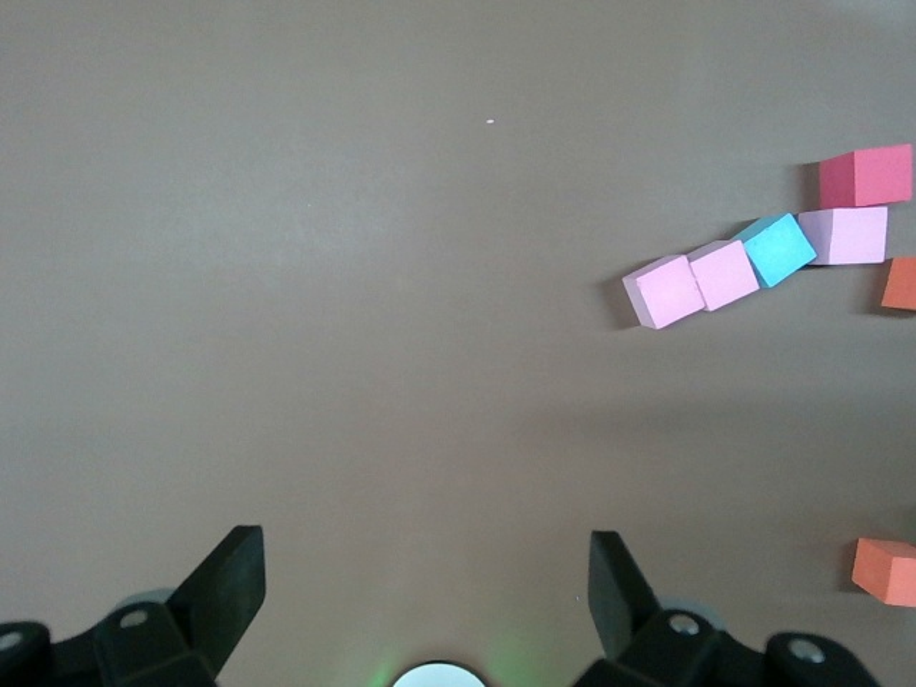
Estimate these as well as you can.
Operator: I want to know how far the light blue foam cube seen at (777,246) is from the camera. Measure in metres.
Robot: about 0.606m
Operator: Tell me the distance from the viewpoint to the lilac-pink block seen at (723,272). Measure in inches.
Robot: about 23.9in
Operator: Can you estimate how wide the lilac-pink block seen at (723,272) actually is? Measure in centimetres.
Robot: about 6.1cm
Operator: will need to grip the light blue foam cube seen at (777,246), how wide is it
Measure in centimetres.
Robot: about 6.3cm
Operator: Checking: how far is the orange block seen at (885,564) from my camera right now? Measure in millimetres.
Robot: about 654mm
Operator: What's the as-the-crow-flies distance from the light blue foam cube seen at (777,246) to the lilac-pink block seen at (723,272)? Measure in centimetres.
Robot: about 6.7cm
